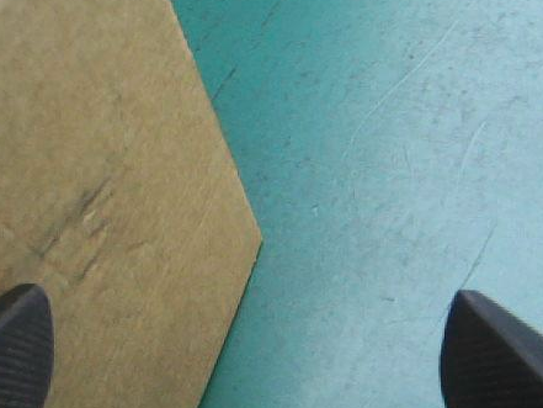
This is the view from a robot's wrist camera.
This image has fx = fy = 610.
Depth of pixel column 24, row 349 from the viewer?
4.2 inches.
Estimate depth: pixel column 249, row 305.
10.1 inches.
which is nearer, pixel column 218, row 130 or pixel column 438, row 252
Pixel column 218, row 130.
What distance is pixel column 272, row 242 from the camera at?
10.5 inches.
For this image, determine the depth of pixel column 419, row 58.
11.6 inches.
